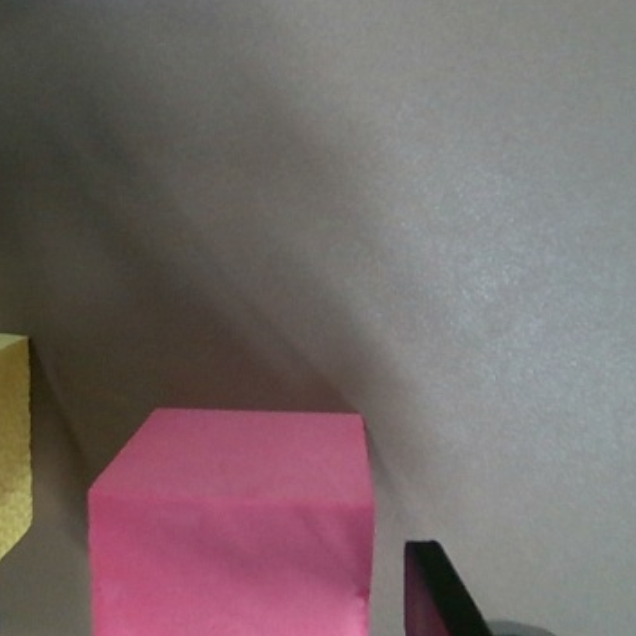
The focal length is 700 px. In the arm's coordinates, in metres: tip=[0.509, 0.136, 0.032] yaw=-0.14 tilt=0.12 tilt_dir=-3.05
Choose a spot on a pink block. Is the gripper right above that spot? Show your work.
Pink block: at (233, 519)
Going straight down, the gripper lands at: (201, 552)
Offset right in the picture ≈ 0.011 m
Offset up in the picture ≈ 0.019 m
Picture right, in the arm's axes = (cos(yaw), sin(yaw)) = (cos(-0.14), sin(-0.14)) = (0.990, -0.140)
Picture up, in the arm's axes = (-sin(yaw), cos(yaw)) = (0.140, 0.990)
Move = offset right * picture right + offset up * picture up = 0.011 * (0.990, -0.140) + 0.019 * (0.140, 0.990) = (0.014, 0.017) m
Goal = tip + move = (0.509, 0.136) + (0.014, 0.017) = (0.523, 0.153) m
Length of the move = sqrt(0.014^2 + 0.017^2) = 0.022 m
Lined up (within 0.02 m)? 0.022 >= 0.02, so no
